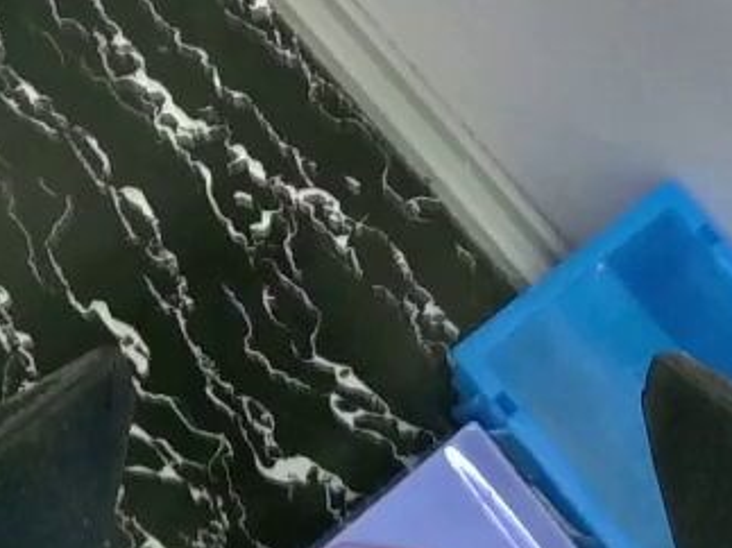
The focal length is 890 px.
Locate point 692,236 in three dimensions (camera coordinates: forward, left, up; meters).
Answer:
(0.457, -0.170, 0.020)

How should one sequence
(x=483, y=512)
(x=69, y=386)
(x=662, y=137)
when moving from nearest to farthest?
(x=69, y=386), (x=662, y=137), (x=483, y=512)

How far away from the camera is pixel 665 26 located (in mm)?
386

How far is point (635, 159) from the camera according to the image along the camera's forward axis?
475 mm

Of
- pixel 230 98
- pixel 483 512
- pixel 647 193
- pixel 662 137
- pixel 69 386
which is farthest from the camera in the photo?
pixel 230 98

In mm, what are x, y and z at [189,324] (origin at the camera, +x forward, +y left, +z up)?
(537, 106, -30)

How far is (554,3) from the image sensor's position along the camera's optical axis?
443 millimetres

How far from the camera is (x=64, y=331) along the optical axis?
53.1cm

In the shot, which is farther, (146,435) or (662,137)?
(146,435)

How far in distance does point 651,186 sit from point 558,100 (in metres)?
0.072

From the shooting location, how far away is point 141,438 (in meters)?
0.520

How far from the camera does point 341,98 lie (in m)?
0.577

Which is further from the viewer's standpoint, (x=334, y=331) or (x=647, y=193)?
(x=334, y=331)

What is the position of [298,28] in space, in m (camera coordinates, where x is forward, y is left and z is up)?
(0.588, 0.045, 0.163)

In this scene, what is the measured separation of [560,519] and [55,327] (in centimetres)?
30.9

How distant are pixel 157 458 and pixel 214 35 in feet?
0.890

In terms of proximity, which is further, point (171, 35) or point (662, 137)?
point (171, 35)

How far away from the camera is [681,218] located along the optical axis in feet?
1.495

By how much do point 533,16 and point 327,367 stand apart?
234 mm

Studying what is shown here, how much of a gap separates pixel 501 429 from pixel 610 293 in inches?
6.27

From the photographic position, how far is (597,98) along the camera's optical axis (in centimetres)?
46.7

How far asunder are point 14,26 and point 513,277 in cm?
35.8

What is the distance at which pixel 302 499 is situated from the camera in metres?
0.519
